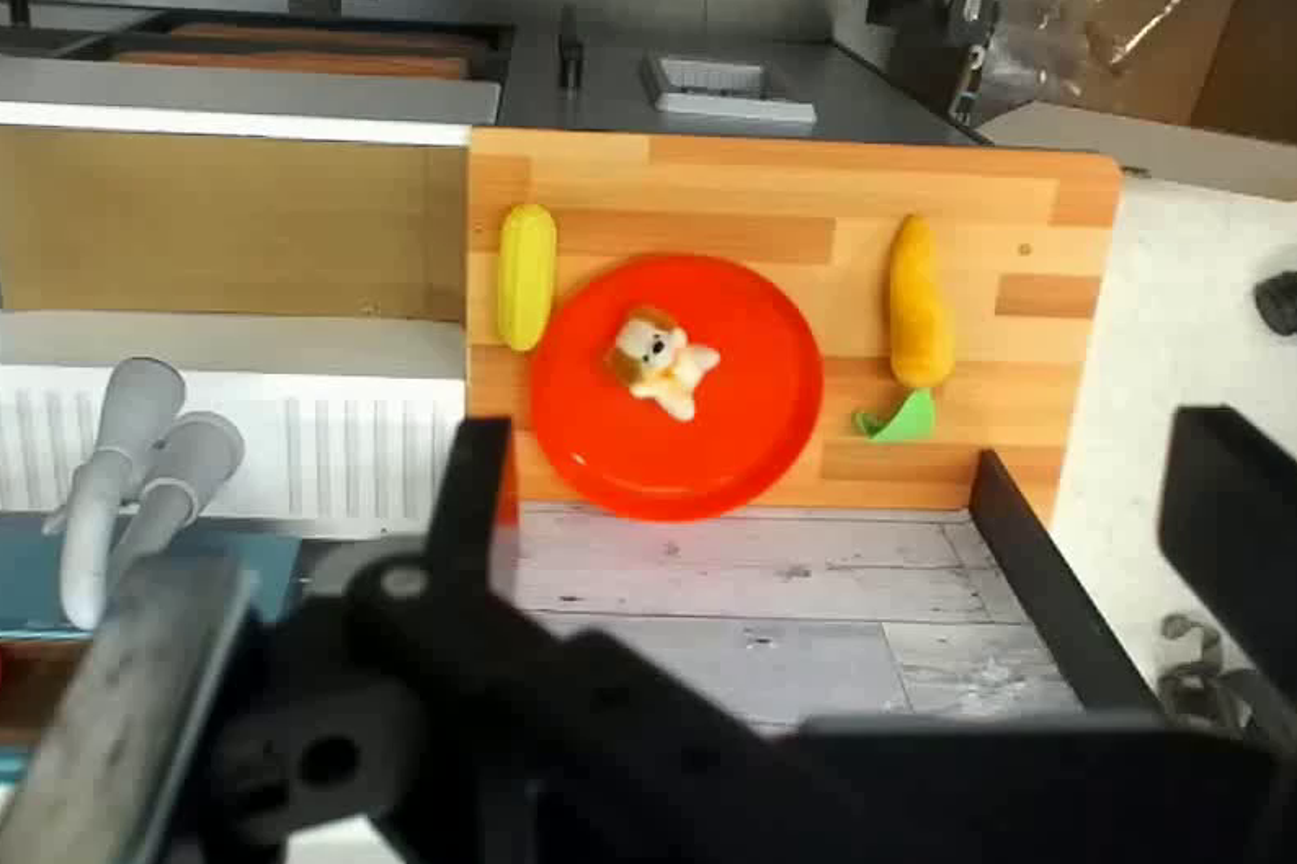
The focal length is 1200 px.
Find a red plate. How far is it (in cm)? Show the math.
Position in the image: (740, 445)
Edges: (528, 387), (824, 387)
Size in pixels = 824 − 528 = 296 px
True size ≈ 17.6 cm
Distance from the camera = focal length × true size / size in pixels = 1200 × 17.6 / 296 = 71.4 cm
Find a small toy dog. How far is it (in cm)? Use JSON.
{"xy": [662, 361], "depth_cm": 68.7}
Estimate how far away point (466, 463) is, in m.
0.138
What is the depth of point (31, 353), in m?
0.768
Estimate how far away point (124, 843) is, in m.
0.082
